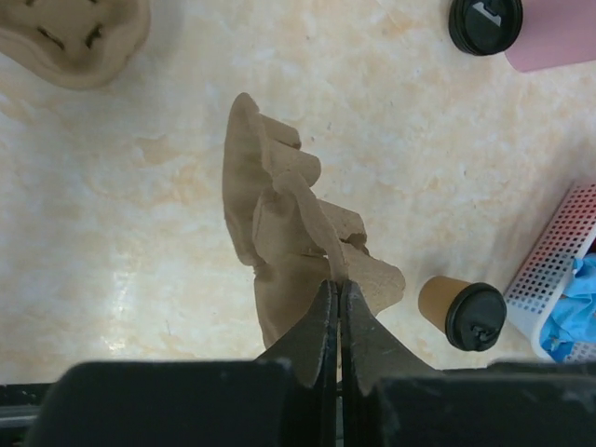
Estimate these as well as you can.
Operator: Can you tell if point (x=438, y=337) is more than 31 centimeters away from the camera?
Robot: yes
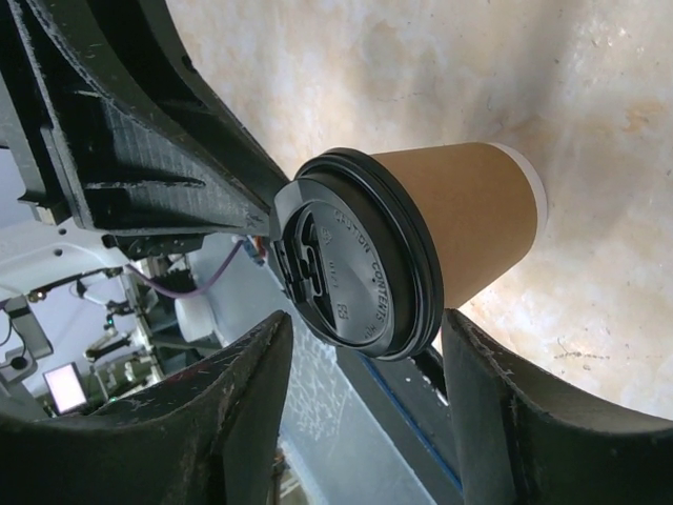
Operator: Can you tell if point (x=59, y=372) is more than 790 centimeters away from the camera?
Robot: no
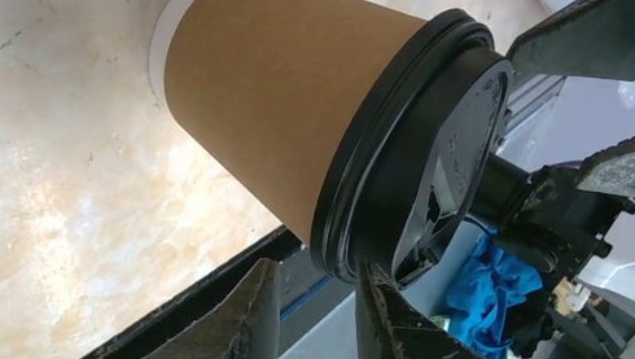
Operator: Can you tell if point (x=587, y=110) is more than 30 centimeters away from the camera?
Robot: yes
